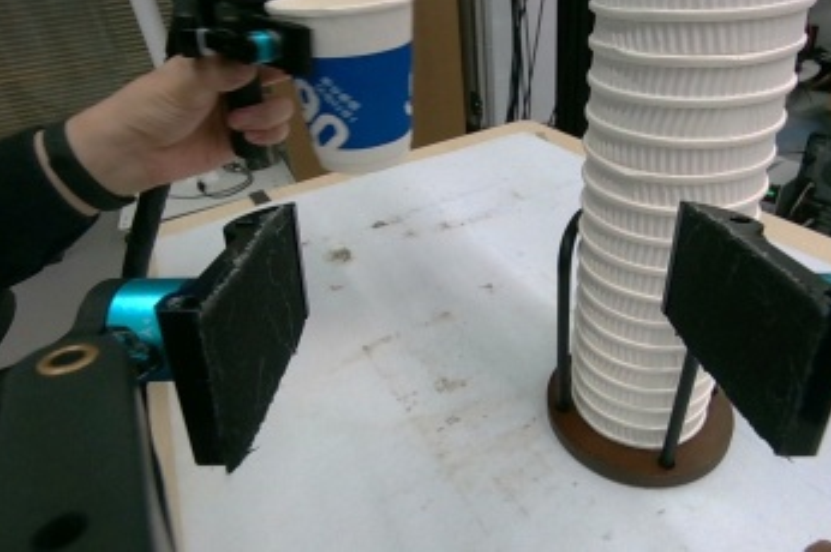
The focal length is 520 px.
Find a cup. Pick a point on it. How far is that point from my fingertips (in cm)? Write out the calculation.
Where the fingertips would meet: pixel (485, 293), depth ≈ 11.2 cm
Cup: pixel (354, 90), depth ≈ 27.6 cm
Forward = object depth − fingertip depth = 27.6 − 11.2 = 16.4 cm
Right of the fingertips ≈ -5.6 cm
Down from the fingertips ≈ -9.8 cm
Distance = √(forward² + right² + down²) = √(16.4² + (-5.6)² + (-9.8)²) = 19.9 cm
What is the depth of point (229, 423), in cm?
7.7
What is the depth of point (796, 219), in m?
1.53
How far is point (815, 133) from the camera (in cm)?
142.3
